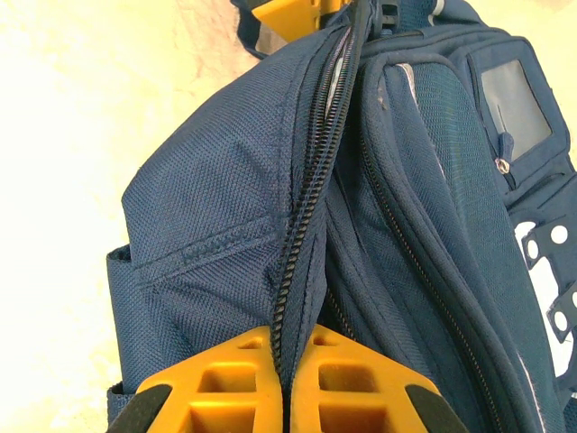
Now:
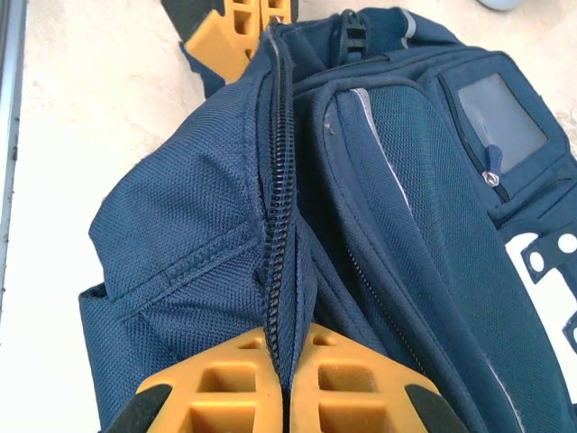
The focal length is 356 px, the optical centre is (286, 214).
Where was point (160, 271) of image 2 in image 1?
[177, 249]
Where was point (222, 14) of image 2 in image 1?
out of view
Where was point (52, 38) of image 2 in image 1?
out of view
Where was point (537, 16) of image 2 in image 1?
out of view
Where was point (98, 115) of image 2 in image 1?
[81, 45]
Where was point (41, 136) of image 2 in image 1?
[13, 61]
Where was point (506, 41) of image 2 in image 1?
[518, 20]
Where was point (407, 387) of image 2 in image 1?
on the gripper
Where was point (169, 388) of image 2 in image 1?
on the gripper
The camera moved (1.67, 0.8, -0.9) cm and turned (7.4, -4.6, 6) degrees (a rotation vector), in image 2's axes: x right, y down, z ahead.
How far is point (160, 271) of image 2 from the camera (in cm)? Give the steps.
Same point in image 1: (177, 249)
Lens distortion: small
With the camera's turn undone = (177, 249) rotated by (-7.4, 4.6, -6) degrees = (212, 305)
Disparity in x = 212 - 160 = 52 px
Pixels from centre = 212 - 286 = -74 px
Depth = (focal length * move right - pixels from centre * move ahead) / disparity = (356 * 1.67 - (-74) * (-0.9)) / 52 = (594.52 - 66.6) / 52 = 527.92 / 52 = 10.2 cm
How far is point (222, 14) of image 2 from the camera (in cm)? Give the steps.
Same point in image 1: out of view, so can't triangulate
Depth ~ 16.6 cm
